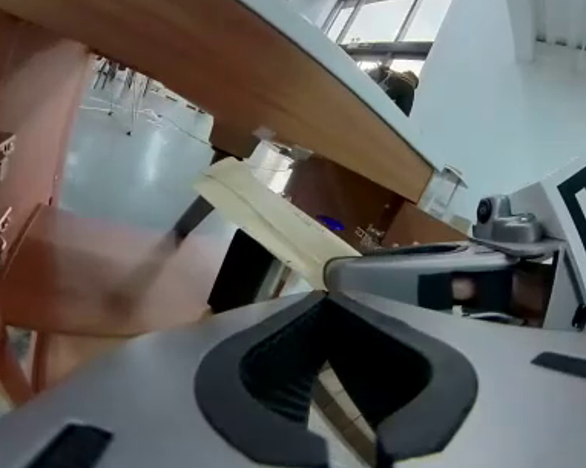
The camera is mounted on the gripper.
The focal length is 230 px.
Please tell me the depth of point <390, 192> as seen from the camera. approx. 16.6in
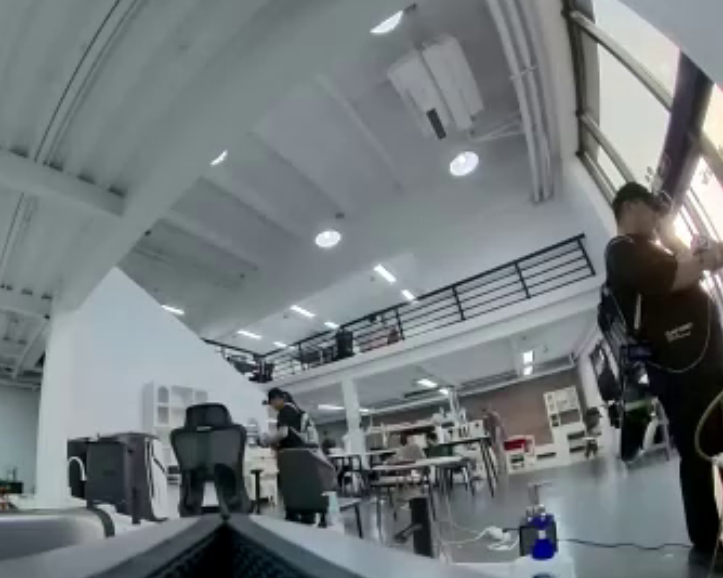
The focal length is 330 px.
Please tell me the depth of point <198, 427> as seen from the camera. approx. 66.5in
